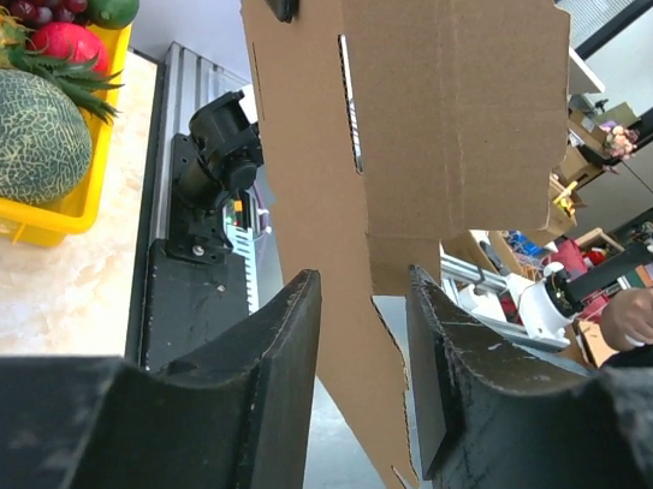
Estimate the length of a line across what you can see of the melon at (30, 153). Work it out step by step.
Physical size ≈ 10.8 cm
Endpoints: (30, 73), (30, 204)
Apparent size = 204 − 73 = 131 px
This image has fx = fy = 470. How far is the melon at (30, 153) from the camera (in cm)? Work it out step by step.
Distance from the camera = focal length × physical size / apparent size = 470 × 10.8 / 131 = 38.7 cm
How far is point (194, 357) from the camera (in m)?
0.079
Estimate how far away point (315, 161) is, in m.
0.178
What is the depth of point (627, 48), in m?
4.262
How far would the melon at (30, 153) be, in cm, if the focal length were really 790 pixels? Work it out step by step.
Distance from the camera = focal length × physical size / apparent size = 790 × 10.8 / 131 = 65.1 cm
